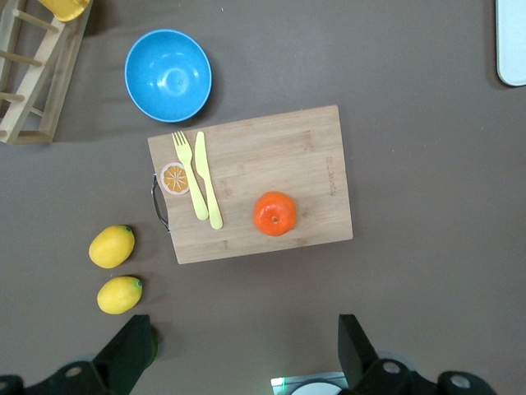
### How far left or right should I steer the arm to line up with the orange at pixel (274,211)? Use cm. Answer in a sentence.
Taken left-right from the claw, the orange at pixel (274,211) is located 2.4 centimetres to the right.

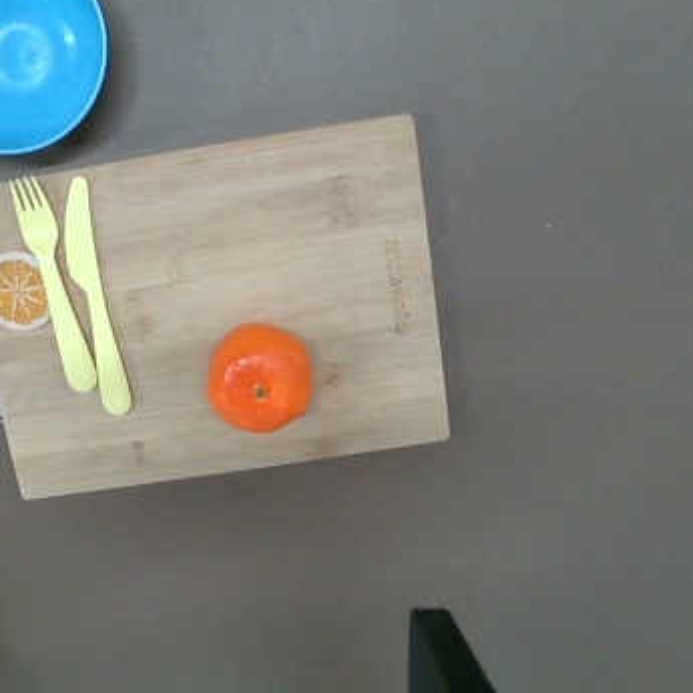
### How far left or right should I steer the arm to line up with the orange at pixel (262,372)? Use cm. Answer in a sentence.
Taken left-right from the claw, the orange at pixel (262,372) is located 2.9 centimetres to the right.

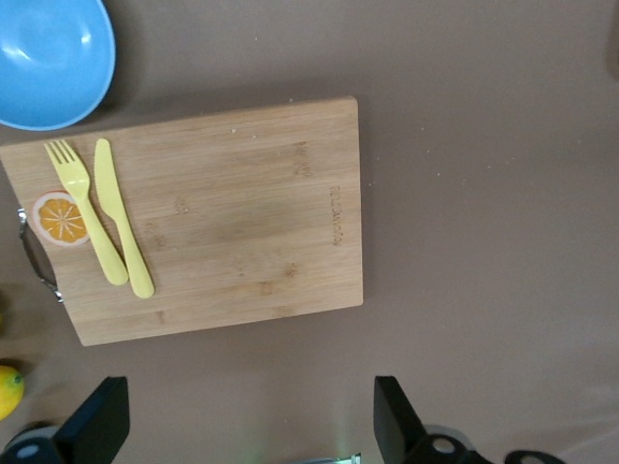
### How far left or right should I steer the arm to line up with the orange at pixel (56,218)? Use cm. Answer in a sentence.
Taken left-right from the claw, the orange at pixel (56,218) is located 20.3 centimetres to the left.

